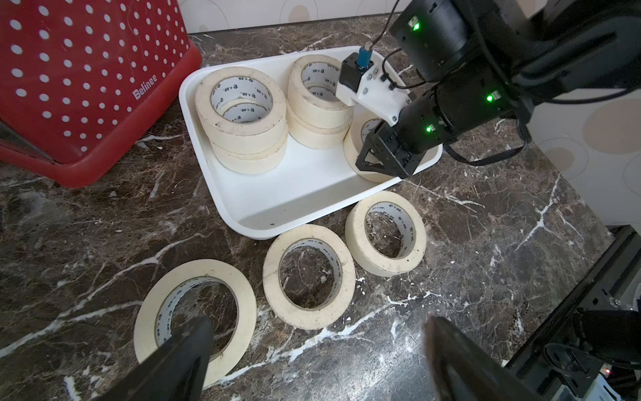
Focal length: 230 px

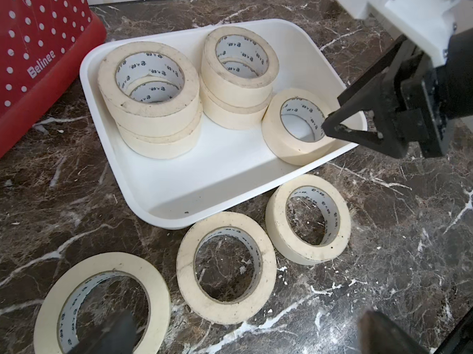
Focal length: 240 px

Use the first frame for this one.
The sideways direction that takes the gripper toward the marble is left.
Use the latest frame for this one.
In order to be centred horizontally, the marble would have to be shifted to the right.
